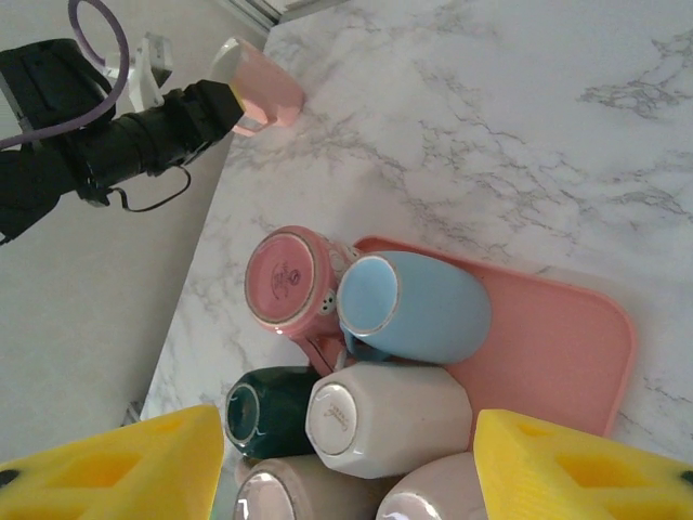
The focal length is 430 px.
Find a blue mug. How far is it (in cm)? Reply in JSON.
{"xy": [413, 306], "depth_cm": 27.7}
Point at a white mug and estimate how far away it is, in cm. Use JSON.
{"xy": [444, 490], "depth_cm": 23.3}
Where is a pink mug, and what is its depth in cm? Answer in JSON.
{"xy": [271, 96], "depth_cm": 55.1}
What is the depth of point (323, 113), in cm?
56.1
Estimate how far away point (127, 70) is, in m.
0.382
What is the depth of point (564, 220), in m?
0.316
